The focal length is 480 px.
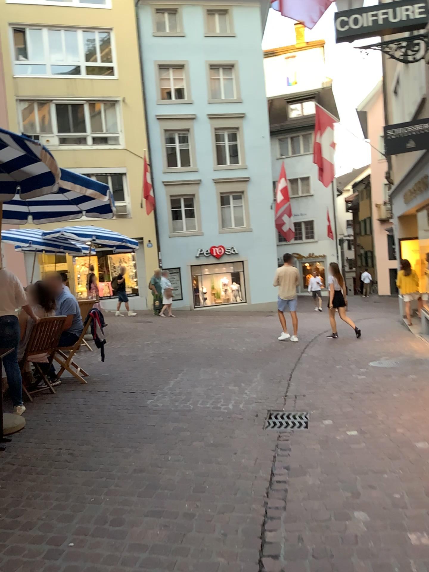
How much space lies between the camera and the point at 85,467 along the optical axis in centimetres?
324

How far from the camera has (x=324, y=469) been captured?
3072 mm

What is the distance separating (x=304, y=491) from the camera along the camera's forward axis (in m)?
2.79

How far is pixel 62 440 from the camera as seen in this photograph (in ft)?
12.3

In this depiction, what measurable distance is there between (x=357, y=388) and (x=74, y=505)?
10.1 feet

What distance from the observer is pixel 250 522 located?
98.9 inches

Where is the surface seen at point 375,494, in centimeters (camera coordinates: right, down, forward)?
(91, 121, 269)

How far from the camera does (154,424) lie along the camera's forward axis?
4.08 meters

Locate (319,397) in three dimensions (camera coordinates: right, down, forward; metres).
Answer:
(1.04, 1.16, 4.69)

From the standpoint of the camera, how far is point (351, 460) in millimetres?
3174

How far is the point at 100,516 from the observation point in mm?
2611

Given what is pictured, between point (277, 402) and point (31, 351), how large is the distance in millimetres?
2548

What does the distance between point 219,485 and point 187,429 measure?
1046 mm

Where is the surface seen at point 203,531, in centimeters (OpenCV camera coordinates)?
(-5, 129, 245)

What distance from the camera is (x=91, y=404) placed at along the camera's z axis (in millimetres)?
4734
